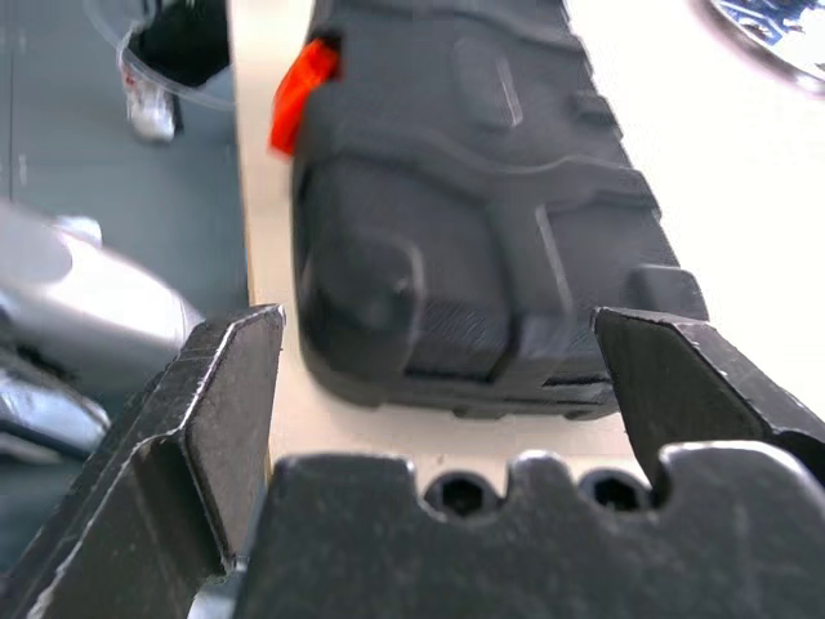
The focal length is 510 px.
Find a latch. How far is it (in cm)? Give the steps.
Position in the image: (299, 93)
Endpoints: (271, 148), (326, 44)
Apparent size = √((326 − 271)² + (148 − 44)²) = 118 px
Physical size ≈ 5.1 cm
Depth = focal length × physical size / apparent size = 510 × 5.1 / 118 = 22.0 cm
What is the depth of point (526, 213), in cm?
19.5
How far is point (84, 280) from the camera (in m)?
0.343
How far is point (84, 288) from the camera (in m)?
0.341
